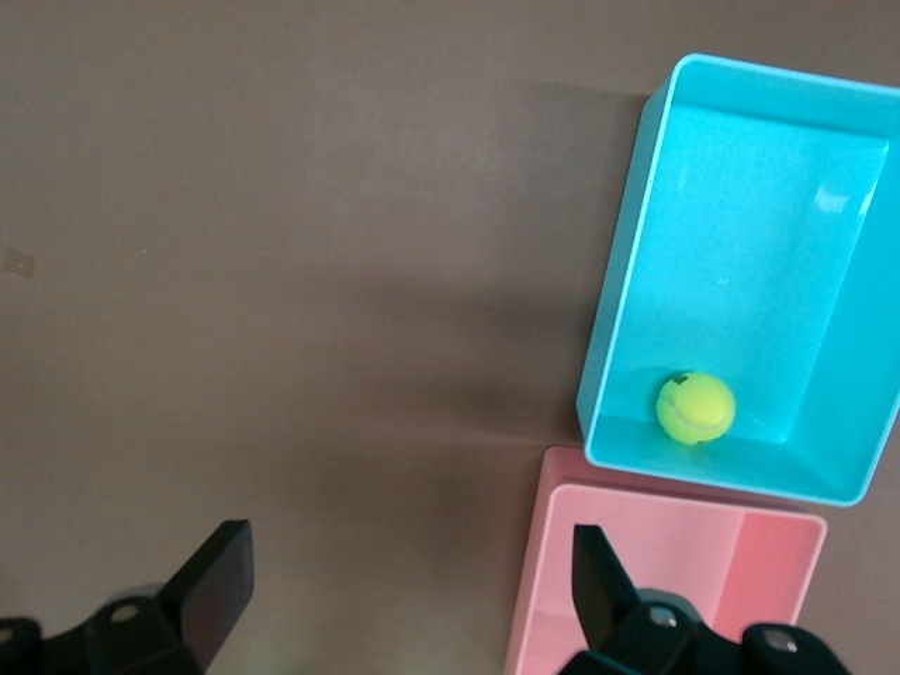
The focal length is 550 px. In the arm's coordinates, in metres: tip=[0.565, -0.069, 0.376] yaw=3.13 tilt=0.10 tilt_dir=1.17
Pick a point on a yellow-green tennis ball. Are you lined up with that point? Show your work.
Yellow-green tennis ball: at (695, 404)
Spot straight below the gripper: (453, 319)
Offset right in the picture ~ 0.217 m
Offset up in the picture ~ -0.069 m
Picture right, in the arm's axes = (cos(yaw), sin(yaw)) = (cos(3.13), sin(3.13)) = (-1.000, 0.012)
Picture up, in the arm's axes = (-sin(yaw), cos(yaw)) = (-0.012, -1.000)
Move = offset right * picture right + offset up * picture up = 0.217 * (-1.000, 0.012) + (-0.069) * (-0.012, -1.000) = (-0.216, 0.072) m
Target = tip + move = (0.565, -0.069) + (-0.216, 0.072) = (0.349, 0.003) m
Length of the move = sqrt((-0.216)**2 + 0.072**2) = 0.228 m
Lined up (within 0.02 m)? 0.228 >= 0.02, so no
